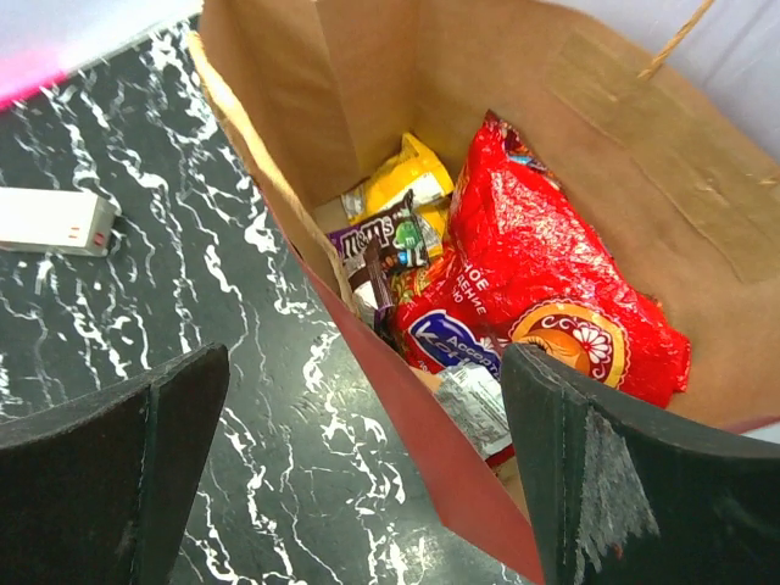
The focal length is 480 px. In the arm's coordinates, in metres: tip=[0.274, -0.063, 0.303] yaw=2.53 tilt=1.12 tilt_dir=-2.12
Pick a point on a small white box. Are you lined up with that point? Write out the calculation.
Small white box: pixel (66, 222)
Where the gripper would land, going straight down: (413, 392)
Offset right in the image ≈ -0.331 m
Offset up in the image ≈ 0.160 m
Image right, in the arm's axes = (cos(yaw), sin(yaw)) = (cos(2.53), sin(2.53)) = (-0.819, 0.574)
Image up, in the arm's axes = (-sin(yaw), cos(yaw)) = (-0.574, -0.819)
Move = offset right · image right + offset up · image up = -0.331 · (-0.819, 0.574) + 0.160 · (-0.574, -0.819) = (0.179, -0.321) m
Target = tip + move = (0.274, -0.063) + (0.179, -0.321) = (0.453, -0.384) m
Length of the move = √(0.179² + (-0.321)²) = 0.368 m
Lined up (within 0.02 m)? 0.368 ≥ 0.02, so no
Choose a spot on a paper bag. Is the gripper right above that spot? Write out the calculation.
Paper bag: pixel (315, 85)
Where the gripper would land, going straight down: (413, 392)
Offset right in the image ≈ -0.045 m
Offset up in the image ≈ 0.167 m
Image right, in the arm's axes = (cos(yaw), sin(yaw)) = (cos(2.53), sin(2.53)) = (-0.819, 0.574)
Image up, in the arm's axes = (-sin(yaw), cos(yaw)) = (-0.574, -0.819)
Move = offset right · image right + offset up · image up = -0.045 · (-0.819, 0.574) + 0.167 · (-0.574, -0.819) = (-0.059, -0.163) m
Target = tip + move = (0.274, -0.063) + (-0.059, -0.163) = (0.215, -0.226) m
Length of the move = √((-0.059)² + (-0.163)²) = 0.173 m
Lined up (within 0.02 m)? 0.173 ≥ 0.02, so no
